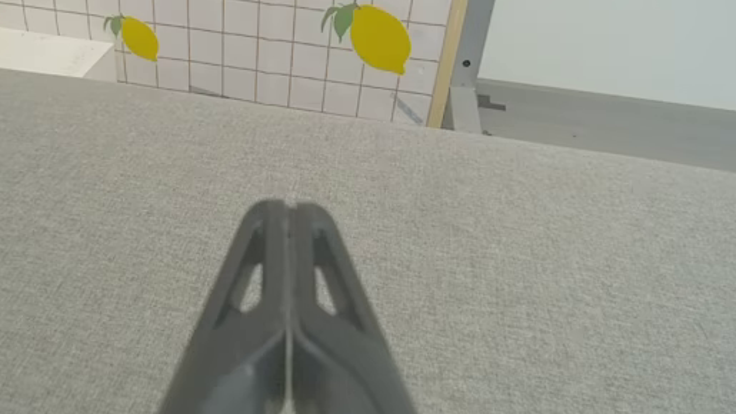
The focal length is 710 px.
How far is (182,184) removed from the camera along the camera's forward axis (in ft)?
1.189

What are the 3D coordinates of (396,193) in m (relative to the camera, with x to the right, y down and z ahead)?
(0.015, -0.007, 0.385)

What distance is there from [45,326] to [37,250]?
0.047m

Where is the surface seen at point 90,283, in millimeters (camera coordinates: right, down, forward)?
(-119, 34, 295)

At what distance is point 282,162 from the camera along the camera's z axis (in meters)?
0.394

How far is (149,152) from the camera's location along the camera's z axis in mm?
385

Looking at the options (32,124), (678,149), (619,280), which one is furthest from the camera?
(678,149)

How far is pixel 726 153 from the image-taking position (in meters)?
1.153

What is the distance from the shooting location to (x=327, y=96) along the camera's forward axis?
0.967m

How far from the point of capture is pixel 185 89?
3.181ft

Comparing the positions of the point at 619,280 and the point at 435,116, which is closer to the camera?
the point at 619,280

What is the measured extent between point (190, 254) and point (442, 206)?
0.449ft

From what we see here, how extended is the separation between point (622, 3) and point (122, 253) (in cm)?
91.2

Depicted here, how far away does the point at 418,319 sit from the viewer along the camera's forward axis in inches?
12.09

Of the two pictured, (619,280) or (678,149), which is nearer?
(619,280)

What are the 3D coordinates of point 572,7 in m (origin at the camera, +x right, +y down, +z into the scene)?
(0.290, -0.285, 1.040)

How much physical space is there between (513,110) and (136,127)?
2.757 ft

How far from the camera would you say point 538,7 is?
104.4cm

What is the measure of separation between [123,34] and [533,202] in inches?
28.85

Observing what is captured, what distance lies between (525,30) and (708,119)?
12.23 inches

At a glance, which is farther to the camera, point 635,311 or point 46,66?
point 46,66

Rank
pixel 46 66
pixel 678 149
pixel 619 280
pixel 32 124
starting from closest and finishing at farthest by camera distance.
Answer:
pixel 619 280, pixel 32 124, pixel 46 66, pixel 678 149

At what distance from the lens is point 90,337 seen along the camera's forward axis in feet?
0.896
